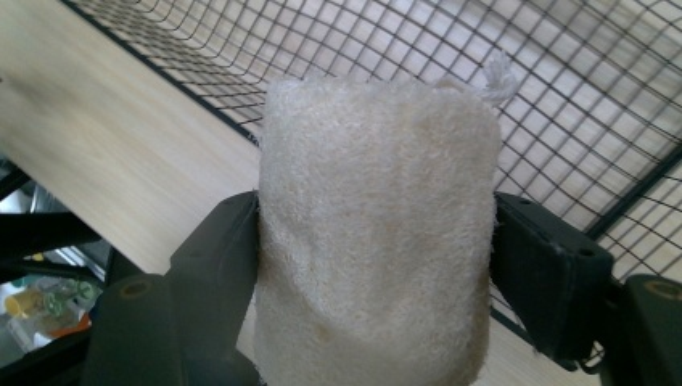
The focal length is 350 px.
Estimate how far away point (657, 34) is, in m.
0.17
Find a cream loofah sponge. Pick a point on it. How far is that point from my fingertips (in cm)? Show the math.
Where the fingertips would meet: pixel (368, 213), depth ≈ 11.2 cm
Cream loofah sponge: pixel (373, 234), depth ≈ 7.6 cm
Ahead = object depth - fingertip depth = 7.6 - 11.2 = -3.6 cm
Right of the fingertips ≈ -0.2 cm
Down from the fingertips ≈ 0.2 cm
Straight-line distance = sqrt(ahead^2 + right^2 + down^2) = sqrt((-3.6)^2 + (-0.2)^2 + 0.2^2) = 3.6 cm
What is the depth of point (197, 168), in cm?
27.7
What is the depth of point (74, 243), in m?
0.52
